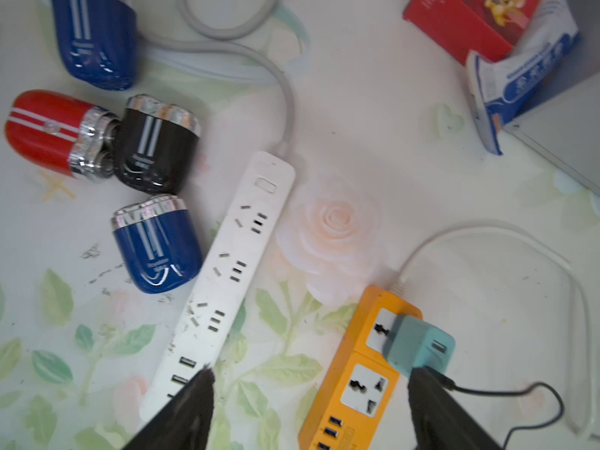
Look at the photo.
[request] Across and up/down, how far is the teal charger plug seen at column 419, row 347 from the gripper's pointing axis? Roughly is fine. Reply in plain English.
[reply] The gripper should go 3 in right and 2 in down.
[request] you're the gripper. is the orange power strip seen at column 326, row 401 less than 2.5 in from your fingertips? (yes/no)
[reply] no
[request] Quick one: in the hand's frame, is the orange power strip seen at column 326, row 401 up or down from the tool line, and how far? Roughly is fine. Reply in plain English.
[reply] You'd move 5 in down.
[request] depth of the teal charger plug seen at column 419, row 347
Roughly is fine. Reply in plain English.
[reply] Maybe 7 in.
